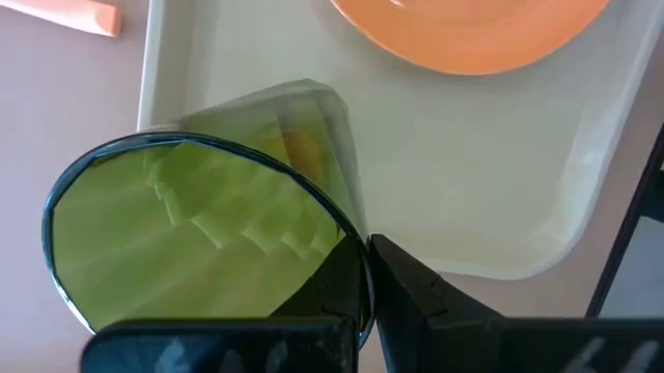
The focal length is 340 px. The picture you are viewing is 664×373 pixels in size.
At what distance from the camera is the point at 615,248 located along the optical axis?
1.101 ft

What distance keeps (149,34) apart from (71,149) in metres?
0.12

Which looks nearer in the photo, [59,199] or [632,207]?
[59,199]

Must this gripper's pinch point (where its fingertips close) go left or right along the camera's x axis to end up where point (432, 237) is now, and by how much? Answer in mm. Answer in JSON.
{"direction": "right", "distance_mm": 79}

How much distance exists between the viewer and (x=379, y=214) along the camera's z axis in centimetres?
30.0

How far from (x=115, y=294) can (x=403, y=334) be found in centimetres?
9.8

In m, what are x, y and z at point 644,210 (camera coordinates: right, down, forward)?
(0.308, 0.020, 0.331)

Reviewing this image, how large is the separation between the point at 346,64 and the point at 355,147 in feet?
0.22

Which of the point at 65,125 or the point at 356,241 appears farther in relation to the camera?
the point at 65,125

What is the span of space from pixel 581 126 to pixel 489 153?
0.09m

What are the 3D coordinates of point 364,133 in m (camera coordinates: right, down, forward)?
(0.024, -0.048, 0.280)

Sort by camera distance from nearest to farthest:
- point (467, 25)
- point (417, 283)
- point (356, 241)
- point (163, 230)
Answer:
point (417, 283), point (356, 241), point (163, 230), point (467, 25)

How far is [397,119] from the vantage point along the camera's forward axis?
28.1 cm

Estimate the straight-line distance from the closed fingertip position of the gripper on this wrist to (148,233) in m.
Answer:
0.08

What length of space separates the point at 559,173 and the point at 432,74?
155 mm

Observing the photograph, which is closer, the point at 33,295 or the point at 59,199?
the point at 59,199

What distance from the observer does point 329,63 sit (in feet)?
0.86

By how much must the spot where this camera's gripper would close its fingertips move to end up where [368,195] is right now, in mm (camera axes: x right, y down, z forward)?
(19, -15, 185)

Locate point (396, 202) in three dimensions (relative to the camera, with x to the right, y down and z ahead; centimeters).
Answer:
(5.5, 1.0, 29.9)

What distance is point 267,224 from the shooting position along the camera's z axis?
145 mm

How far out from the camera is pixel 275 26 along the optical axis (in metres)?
0.25

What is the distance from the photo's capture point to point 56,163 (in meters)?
0.28

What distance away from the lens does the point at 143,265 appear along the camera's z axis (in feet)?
0.39

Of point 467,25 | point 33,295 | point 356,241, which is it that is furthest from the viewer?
point 33,295

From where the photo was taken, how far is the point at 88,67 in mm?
258

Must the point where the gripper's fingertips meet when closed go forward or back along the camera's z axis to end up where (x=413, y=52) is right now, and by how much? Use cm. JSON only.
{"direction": "forward", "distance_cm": 12.9}

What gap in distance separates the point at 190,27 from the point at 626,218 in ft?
1.41
